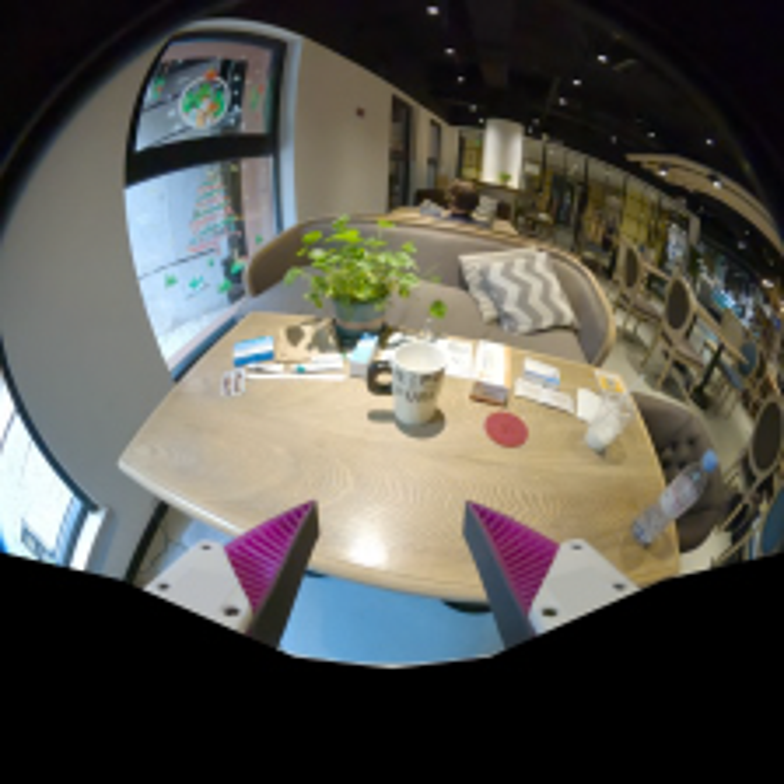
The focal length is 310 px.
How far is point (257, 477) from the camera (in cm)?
45.7
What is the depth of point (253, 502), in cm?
42.3
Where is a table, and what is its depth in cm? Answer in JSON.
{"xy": [246, 474], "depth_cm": 46.0}
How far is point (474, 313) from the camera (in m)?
1.39
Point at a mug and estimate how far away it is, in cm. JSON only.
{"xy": [418, 383], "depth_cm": 48.8}
